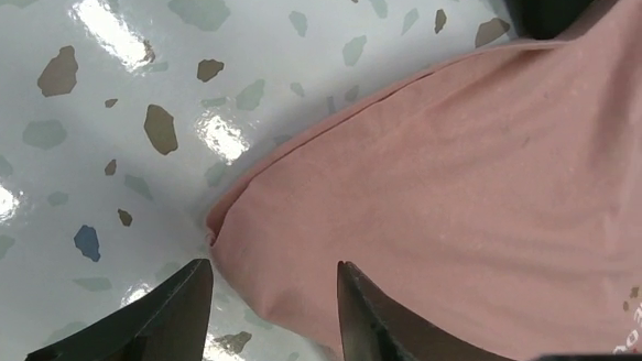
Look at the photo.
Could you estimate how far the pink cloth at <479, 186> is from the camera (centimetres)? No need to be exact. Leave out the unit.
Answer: 25
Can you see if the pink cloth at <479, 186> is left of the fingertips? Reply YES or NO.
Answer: NO
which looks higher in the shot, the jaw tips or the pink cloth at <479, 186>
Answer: the pink cloth at <479, 186>
